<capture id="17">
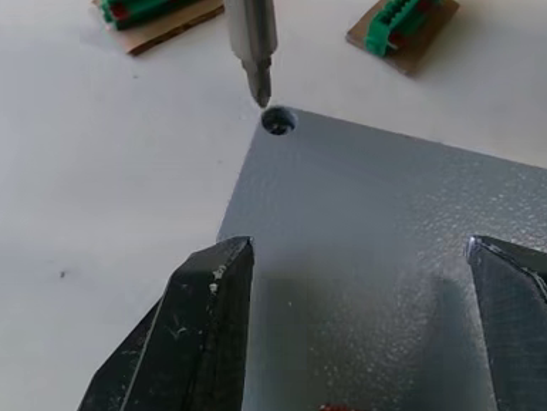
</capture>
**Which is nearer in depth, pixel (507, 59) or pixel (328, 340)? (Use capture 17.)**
Pixel (328, 340)

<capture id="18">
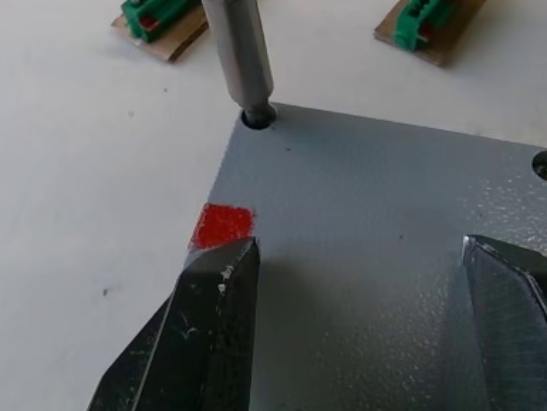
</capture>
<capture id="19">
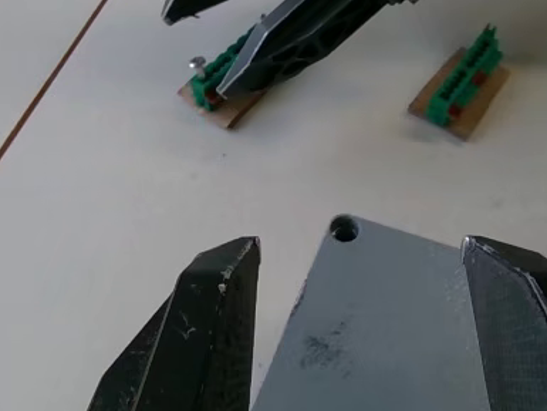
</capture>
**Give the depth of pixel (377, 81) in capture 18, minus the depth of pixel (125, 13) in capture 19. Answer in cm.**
-8 cm

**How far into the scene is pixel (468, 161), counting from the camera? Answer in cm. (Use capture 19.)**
About 22 cm

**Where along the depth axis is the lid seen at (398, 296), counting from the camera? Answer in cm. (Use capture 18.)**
About 9 cm

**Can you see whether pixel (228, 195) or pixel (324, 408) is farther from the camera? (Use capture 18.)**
Pixel (228, 195)

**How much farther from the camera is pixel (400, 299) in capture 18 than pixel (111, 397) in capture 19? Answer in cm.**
3 cm

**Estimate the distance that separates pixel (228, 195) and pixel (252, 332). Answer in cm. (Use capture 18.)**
About 3 cm

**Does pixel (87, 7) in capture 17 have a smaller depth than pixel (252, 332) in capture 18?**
No

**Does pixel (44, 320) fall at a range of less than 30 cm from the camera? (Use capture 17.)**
Yes

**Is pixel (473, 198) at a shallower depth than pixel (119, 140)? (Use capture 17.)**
Yes

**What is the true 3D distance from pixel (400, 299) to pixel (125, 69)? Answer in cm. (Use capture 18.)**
About 15 cm

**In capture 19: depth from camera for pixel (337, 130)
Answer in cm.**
About 23 cm

